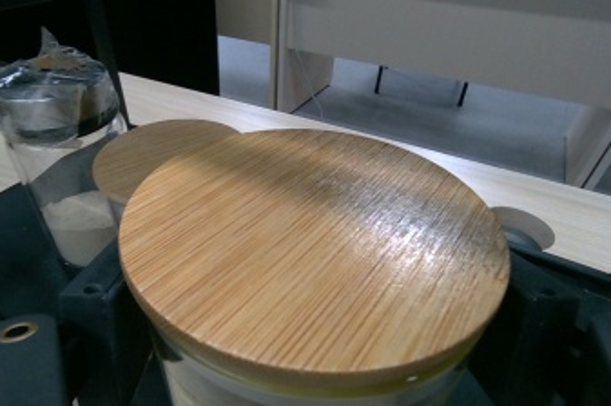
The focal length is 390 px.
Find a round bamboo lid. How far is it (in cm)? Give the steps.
Position in the image: (314, 251)
Edge pixels: (122, 261), (508, 261)
Span in pixels = 508 − 122 = 386 px
True span ≈ 5.4 cm
Depth = focal length × true span / span in pixels = 390 × 5.4 / 386 = 5.5 cm
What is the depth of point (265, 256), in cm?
5.6
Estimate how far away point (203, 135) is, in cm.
18.2
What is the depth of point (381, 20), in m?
1.40
